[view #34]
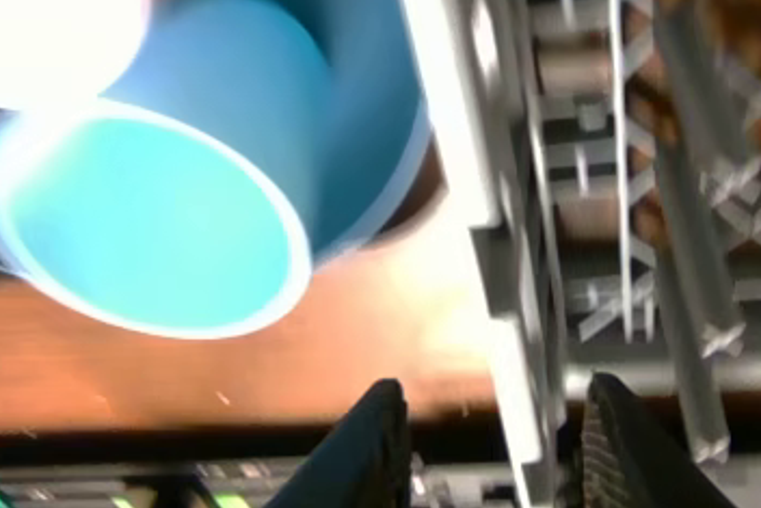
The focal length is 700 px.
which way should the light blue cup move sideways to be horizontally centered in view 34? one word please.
Right.
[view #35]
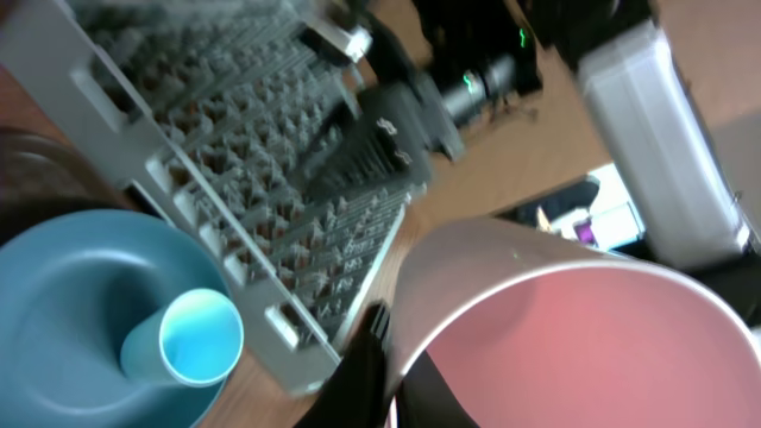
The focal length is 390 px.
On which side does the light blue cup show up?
Left.
